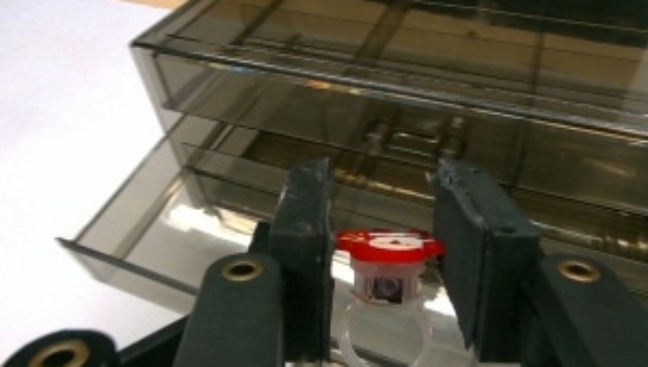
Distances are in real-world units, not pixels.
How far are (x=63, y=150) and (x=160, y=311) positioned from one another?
14.9cm

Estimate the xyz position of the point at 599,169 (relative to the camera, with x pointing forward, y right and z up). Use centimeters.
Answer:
(14.3, 8.6, 0.4)

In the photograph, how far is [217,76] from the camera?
0.595 ft

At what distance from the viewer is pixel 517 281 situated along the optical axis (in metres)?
0.07

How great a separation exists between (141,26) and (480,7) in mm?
321

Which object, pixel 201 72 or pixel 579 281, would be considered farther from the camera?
pixel 201 72

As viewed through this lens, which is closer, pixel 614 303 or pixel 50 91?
pixel 614 303

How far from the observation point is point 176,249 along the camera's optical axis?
245mm

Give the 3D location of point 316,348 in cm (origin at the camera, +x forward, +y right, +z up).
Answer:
(7.9, -0.1, -2.7)

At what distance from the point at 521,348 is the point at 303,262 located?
0.125 feet

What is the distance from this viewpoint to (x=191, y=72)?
0.607 feet

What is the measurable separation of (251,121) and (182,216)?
0.09 meters

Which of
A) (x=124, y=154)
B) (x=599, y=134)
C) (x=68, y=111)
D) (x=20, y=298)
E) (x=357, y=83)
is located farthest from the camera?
(x=68, y=111)

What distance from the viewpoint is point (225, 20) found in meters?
0.22

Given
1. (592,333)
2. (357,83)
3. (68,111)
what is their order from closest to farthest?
1. (592,333)
2. (357,83)
3. (68,111)

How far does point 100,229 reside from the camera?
183mm

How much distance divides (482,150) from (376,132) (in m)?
0.04

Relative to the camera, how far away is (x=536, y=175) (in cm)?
15.4

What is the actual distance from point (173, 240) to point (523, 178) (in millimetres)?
175

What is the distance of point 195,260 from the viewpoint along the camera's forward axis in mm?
239

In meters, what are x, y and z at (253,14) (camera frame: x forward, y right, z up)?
(0.241, -0.036, 0.088)

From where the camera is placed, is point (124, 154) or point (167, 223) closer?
point (167, 223)

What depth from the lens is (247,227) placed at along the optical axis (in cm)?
24.9
